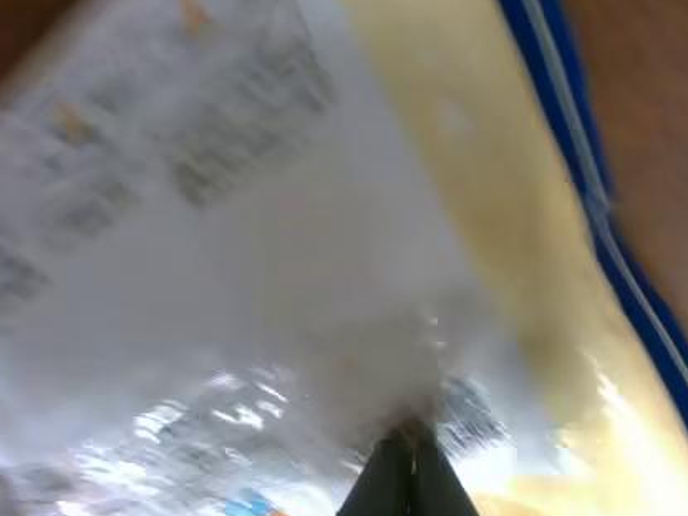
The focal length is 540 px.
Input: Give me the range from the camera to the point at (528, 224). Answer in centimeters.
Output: 9.8 cm
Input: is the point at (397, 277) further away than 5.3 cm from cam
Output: yep
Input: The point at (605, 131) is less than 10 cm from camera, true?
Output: yep
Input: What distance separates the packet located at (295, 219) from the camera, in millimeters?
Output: 110 mm
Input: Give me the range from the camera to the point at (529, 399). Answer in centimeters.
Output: 10.6 cm
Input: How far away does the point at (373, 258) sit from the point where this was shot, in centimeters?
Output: 10.7 cm
